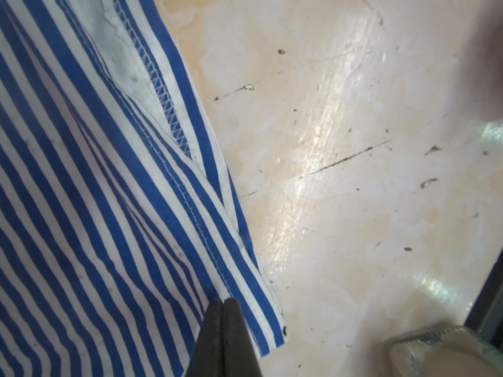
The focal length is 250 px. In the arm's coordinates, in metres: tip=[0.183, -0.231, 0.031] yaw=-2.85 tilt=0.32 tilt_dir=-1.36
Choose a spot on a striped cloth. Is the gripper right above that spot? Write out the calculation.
Striped cloth: at (54, 236)
Where the gripper would land: (217, 290)
Error right in the image: about -0.072 m
Error up in the image: about 0.024 m
Image right, in the arm's axes = (cos(yaw), sin(yaw)) = (cos(-2.85), sin(-2.85)) = (-0.958, -0.287)
Image up, in the arm's axes = (-sin(yaw), cos(yaw)) = (0.287, -0.958)
Move = error right * image right + error up * image up = -0.072 * (-0.958, -0.287) + 0.024 * (0.287, -0.958) = (0.076, -0.002) m
Goal = tip + move = (0.183, -0.231) + (0.076, -0.002) = (0.259, -0.233) m
Length of the move = sqrt(0.076^2 + (-0.002)^2) = 0.076 m
Lined up (within 0.02 m)? 0.076 >= 0.02, so no
